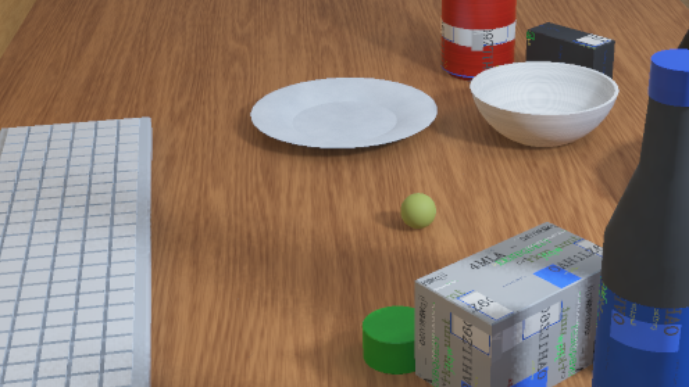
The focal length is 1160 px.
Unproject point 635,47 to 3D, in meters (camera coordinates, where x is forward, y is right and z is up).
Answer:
(1.236, 0.311, 0.156)

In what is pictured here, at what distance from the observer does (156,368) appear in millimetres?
728

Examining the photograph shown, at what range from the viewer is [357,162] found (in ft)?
3.259

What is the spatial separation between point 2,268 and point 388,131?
0.372 metres

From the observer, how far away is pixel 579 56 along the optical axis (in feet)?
3.605

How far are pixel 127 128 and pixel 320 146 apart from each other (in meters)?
0.174

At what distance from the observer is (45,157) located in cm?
99.0

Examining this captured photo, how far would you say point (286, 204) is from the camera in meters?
0.927

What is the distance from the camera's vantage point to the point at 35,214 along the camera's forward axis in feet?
2.937

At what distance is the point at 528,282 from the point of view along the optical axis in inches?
26.47

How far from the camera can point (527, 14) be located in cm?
134.9

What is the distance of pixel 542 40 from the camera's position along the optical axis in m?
1.128

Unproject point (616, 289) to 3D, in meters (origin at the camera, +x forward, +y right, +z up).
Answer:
(0.566, 0.134, -0.047)

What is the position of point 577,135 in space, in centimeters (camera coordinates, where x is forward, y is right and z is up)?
(98.6, 19.8, 5.0)
